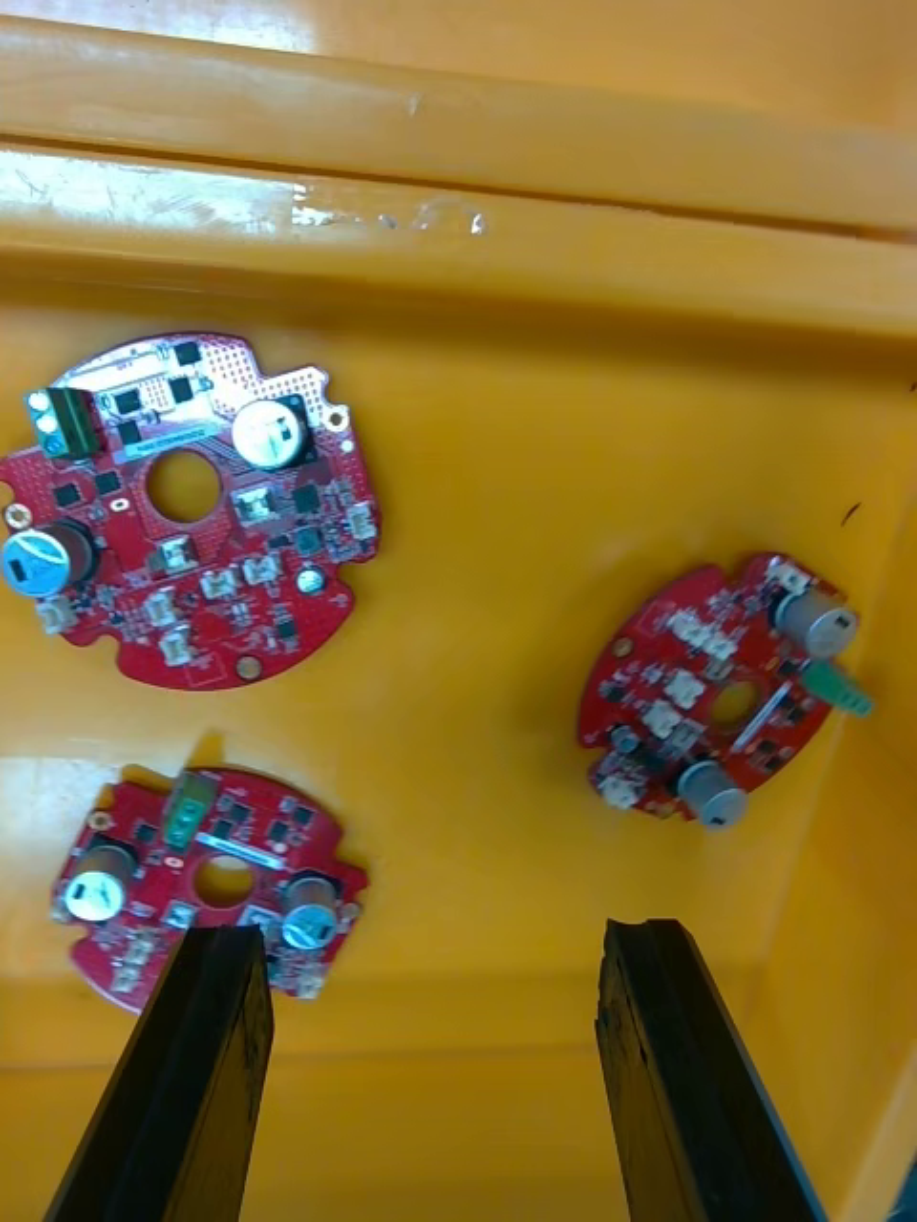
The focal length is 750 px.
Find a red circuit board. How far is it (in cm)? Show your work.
Location: (277, 833)
Endpoints: (53, 899), (365, 875)
Apparent span = √((365 - 53)² + (899 - 875)²) = 313 px
Real span ≈ 9.4 cm
Distance from the camera = focal length · real span / apparent span = 750 · 9.4 / 313 = 22.5 cm
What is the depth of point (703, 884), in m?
0.269
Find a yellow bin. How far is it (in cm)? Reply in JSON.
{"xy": [549, 363], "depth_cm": 19.5}
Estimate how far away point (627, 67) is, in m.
0.172
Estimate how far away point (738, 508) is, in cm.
21.6
